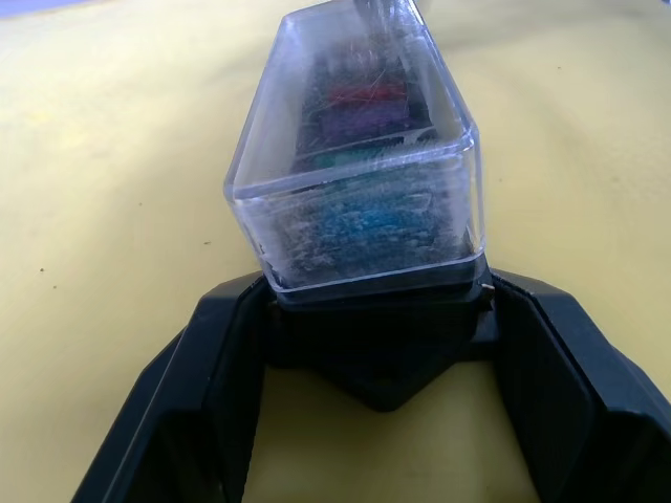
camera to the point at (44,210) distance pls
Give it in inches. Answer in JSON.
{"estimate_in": 6.0}

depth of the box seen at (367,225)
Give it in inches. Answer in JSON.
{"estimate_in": 2.7}

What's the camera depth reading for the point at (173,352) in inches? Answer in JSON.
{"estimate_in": 2.5}

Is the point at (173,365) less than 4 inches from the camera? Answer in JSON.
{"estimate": true}

